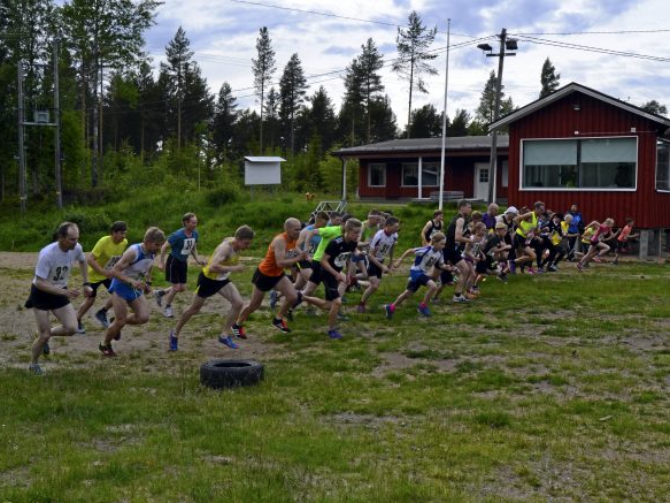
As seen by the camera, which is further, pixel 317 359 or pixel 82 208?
pixel 82 208

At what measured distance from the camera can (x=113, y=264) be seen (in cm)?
1201

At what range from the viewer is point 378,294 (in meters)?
17.8

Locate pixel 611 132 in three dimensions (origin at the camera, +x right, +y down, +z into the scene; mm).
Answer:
(9954, -4255, 29365)

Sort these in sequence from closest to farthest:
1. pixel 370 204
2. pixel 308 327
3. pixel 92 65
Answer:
pixel 308 327, pixel 370 204, pixel 92 65

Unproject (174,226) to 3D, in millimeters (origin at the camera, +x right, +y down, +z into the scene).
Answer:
(-7556, -1189, 39187)

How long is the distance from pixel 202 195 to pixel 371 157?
972 centimetres

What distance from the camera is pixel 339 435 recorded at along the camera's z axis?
7230 mm

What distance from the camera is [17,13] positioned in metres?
55.7

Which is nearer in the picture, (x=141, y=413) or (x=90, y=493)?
(x=90, y=493)

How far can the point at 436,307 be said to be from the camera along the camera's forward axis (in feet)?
51.6

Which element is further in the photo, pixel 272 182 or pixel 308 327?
pixel 272 182

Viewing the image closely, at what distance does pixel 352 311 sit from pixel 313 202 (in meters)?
25.4

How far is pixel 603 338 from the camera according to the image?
40.3 ft

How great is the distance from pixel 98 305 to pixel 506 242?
30.8ft

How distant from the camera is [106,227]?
40.8 meters

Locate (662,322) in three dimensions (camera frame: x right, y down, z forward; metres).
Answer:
(5.50, 1.20, 13.68)

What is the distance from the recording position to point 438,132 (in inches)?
2872

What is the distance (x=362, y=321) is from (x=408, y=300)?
2568 millimetres

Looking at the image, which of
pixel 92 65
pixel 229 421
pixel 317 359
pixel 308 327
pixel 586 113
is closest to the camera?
pixel 229 421

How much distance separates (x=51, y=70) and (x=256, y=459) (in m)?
55.8

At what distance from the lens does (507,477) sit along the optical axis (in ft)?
20.2

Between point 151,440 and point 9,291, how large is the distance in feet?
46.3
